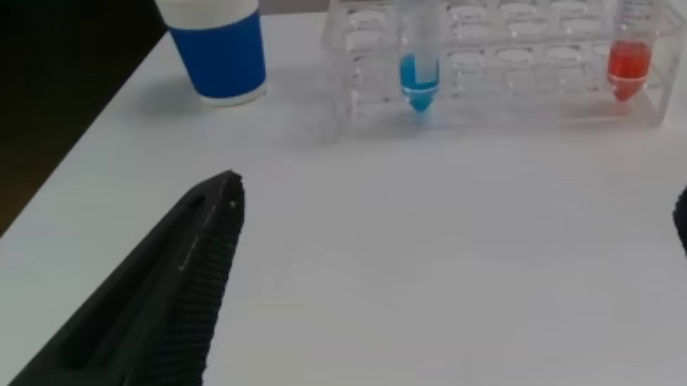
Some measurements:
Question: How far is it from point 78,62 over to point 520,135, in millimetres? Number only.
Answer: 2471

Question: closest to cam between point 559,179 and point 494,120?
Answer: point 559,179

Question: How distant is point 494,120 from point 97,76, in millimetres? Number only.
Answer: 2271

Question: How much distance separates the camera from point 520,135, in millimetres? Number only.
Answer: 395

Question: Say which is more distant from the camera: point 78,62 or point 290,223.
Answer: point 78,62

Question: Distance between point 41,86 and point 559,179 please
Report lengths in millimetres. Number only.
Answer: 2422

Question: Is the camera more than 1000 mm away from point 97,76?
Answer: yes

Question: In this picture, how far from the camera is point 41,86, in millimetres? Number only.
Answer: 2355

